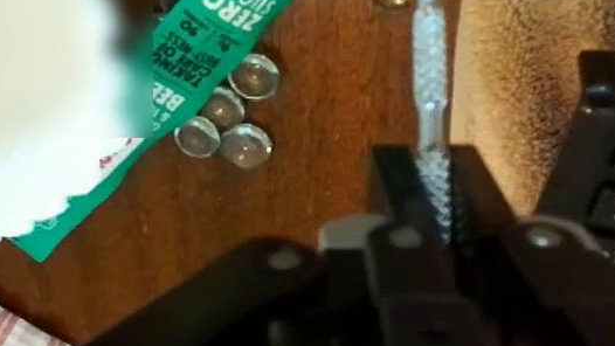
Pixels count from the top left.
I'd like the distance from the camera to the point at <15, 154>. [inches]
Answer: About 12.8in.
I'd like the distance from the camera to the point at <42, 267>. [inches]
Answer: About 15.7in.
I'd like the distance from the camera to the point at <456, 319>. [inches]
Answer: About 4.0in.
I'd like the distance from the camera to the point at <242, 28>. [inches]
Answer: About 11.3in.
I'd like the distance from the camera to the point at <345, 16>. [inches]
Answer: About 11.6in.
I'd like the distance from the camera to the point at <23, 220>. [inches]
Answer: About 12.0in.
